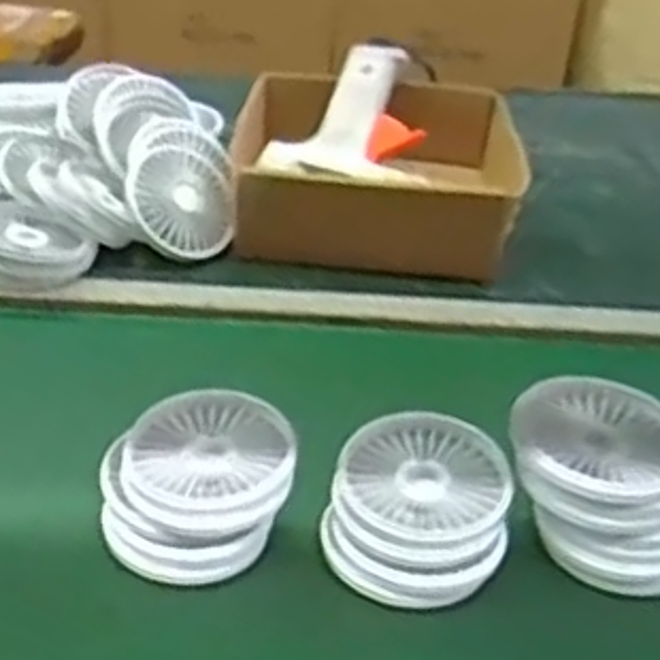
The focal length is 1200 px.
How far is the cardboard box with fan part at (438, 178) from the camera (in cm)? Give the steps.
Edge pixels: (235, 161), (529, 163)
Physical size ≈ 22.7 cm
Apparent size = sqrt((529 - 235)^2 + (163 - 161)^2) = 294 px
Distance = focal length * physical size / apparent size = 1200 * 22.7 / 294 = 92.7 cm
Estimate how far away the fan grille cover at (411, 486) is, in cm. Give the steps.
Edge pixels: (332, 478), (512, 477)
Physical size ≈ 9.5 cm
Apparent size = sqrt((512 - 332)^2 + (478 - 477)^2) = 180 px
Distance = focal length * physical size / apparent size = 1200 * 9.5 / 180 = 63.3 cm
